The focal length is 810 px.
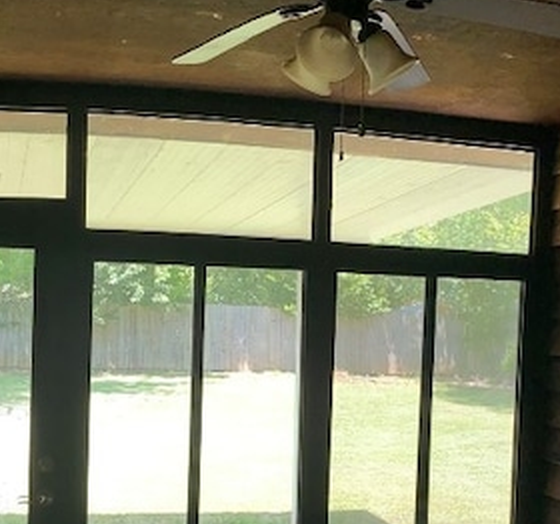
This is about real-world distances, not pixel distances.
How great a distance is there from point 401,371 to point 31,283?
5.30 ft

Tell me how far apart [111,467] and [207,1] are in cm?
175

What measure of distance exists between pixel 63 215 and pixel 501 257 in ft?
6.35

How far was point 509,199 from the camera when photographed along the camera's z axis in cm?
392

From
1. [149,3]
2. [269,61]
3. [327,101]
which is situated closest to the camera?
[149,3]

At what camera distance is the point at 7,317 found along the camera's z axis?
3.09 meters

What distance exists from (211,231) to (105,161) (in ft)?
1.65

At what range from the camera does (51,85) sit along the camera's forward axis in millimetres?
3163

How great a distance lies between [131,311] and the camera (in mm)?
3214

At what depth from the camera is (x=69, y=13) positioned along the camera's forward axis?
248 cm

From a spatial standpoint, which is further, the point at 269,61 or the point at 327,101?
the point at 327,101

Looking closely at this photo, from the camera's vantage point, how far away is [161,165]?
334 centimetres

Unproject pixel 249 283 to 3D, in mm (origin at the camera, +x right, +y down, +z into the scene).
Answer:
(-133, 90, 3380)

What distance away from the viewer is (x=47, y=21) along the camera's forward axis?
2.53 metres

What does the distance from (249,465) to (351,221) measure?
1.11m

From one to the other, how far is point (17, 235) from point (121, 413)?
0.81 metres

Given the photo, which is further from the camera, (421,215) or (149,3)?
(421,215)

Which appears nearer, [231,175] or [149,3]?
[149,3]

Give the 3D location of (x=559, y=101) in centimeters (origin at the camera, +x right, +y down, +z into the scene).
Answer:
(106, -60, 354)

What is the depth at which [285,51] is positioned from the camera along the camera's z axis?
286 centimetres

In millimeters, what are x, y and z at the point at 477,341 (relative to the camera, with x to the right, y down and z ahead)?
(851, 363, 3762)

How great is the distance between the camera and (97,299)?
317 centimetres

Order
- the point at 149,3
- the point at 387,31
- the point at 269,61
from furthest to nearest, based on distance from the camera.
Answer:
1. the point at 269,61
2. the point at 149,3
3. the point at 387,31
